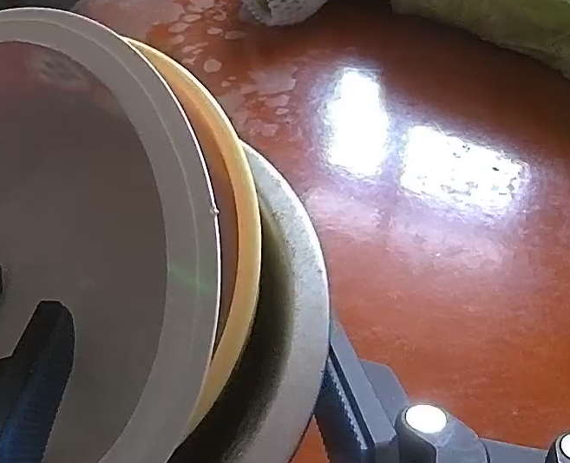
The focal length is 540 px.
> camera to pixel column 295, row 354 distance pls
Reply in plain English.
9.7 centimeters.
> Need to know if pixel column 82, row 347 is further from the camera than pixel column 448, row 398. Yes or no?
No.
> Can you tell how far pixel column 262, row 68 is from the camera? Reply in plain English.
It's roughly 32.3 centimeters from the lens.
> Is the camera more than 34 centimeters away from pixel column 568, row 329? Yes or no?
No.
